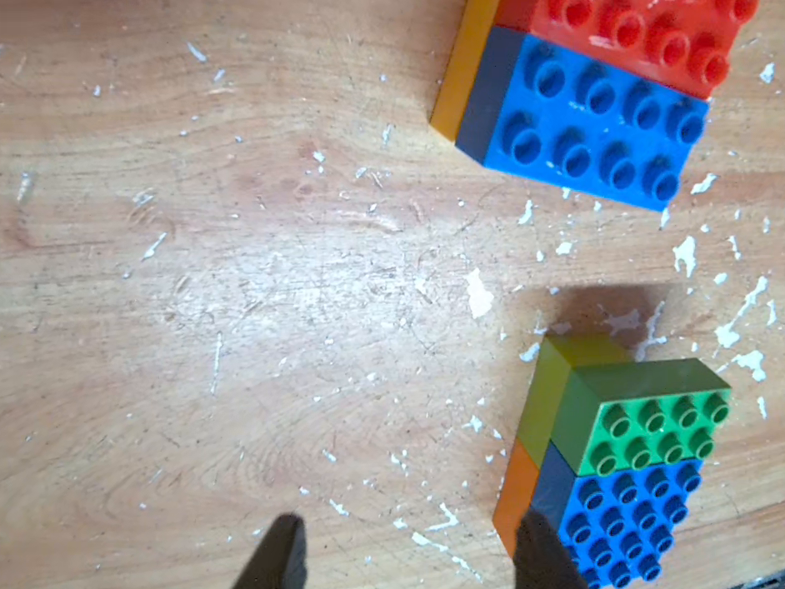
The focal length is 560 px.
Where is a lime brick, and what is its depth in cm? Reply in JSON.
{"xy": [642, 413], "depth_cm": 20.3}
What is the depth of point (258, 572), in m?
0.080
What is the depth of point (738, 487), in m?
0.327
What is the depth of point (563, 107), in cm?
14.3
